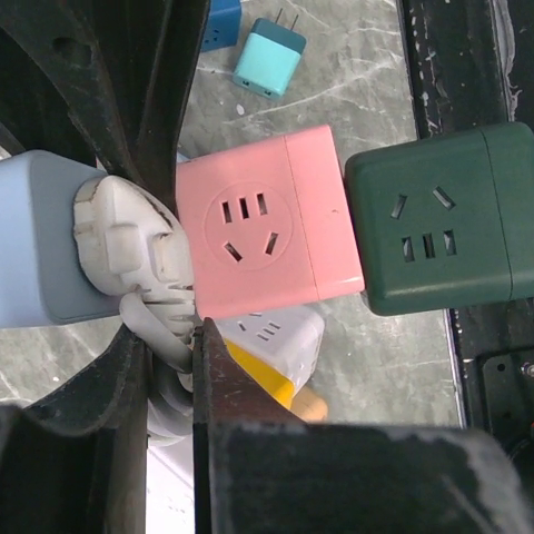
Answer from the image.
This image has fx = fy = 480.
If someone named the wrong side of the blue cube socket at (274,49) for the plug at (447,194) from the camera's view, which side would the error say: left or right?
a: right b: left
b: left
If the arm drove the camera straight at either of the plug or the blue cube socket at the same speed, which would leave more time to stop before impact?
a: the blue cube socket b: the plug
a: the blue cube socket
If the camera were centred on the blue cube socket and should pan to centre the plug, which pan direction would be an error, left or right?
a: right b: left
b: left
By the rule that equal-sized things look smaller with distance, which of two equal-sized objects at these positions would seem smallest, the plug or the blue cube socket?
a: the blue cube socket b: the plug
a: the blue cube socket
If the image were displayed upside down on a monitor, which of the blue cube socket or the plug would a viewer see further down the screen?
a: the plug b: the blue cube socket
b: the blue cube socket
